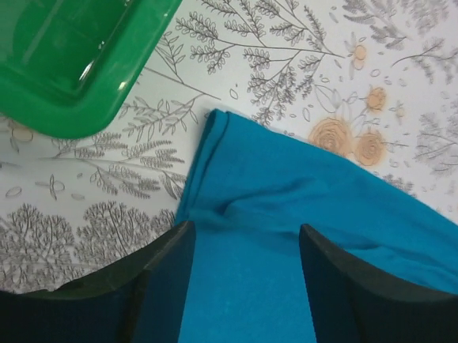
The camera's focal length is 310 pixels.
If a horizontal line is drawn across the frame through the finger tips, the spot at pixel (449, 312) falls below it.
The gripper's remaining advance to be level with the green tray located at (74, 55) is 0.069 m.
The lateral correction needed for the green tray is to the left.
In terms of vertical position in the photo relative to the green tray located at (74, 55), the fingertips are further down.
